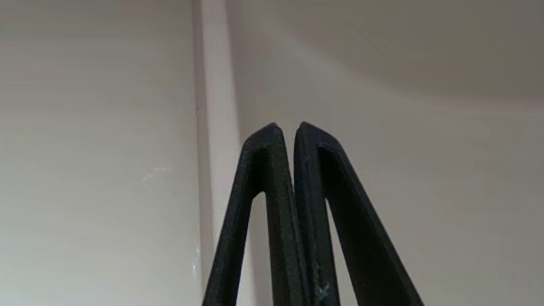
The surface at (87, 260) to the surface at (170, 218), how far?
51 mm

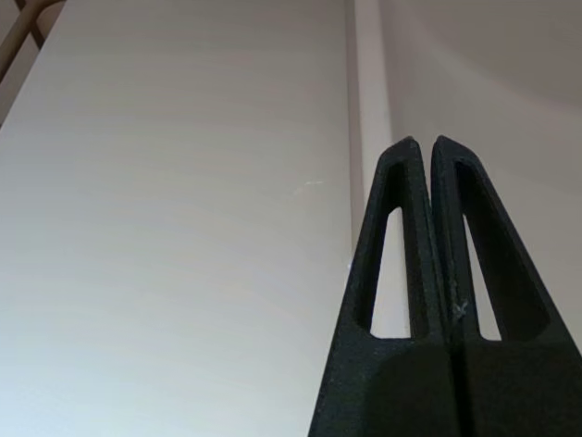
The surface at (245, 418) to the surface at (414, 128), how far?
226 mm

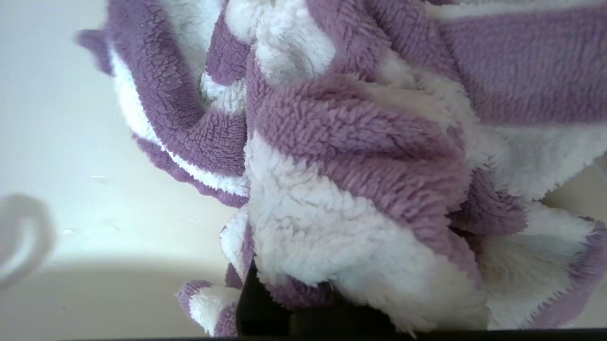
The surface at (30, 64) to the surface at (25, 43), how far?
9 mm

